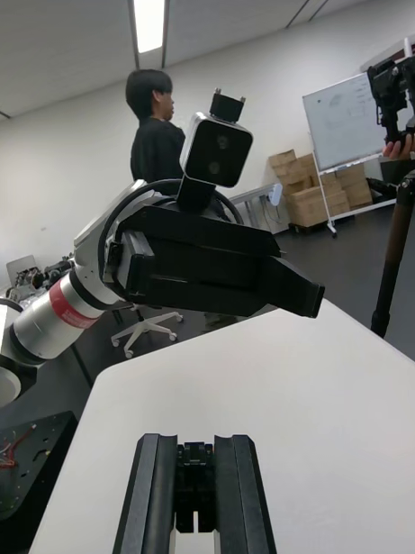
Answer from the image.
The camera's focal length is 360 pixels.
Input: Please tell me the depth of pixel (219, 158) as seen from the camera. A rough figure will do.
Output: 0.24 metres
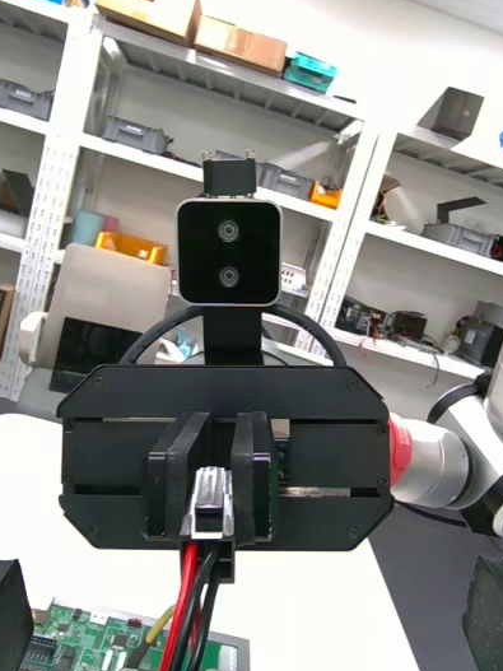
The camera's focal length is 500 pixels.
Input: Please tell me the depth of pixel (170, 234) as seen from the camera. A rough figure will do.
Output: 2.81 metres
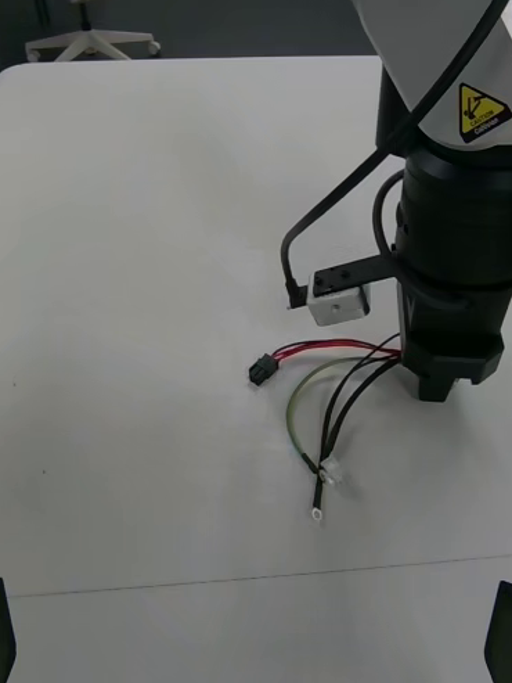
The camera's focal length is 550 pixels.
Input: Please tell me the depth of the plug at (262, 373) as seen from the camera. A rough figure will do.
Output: 0.44 metres
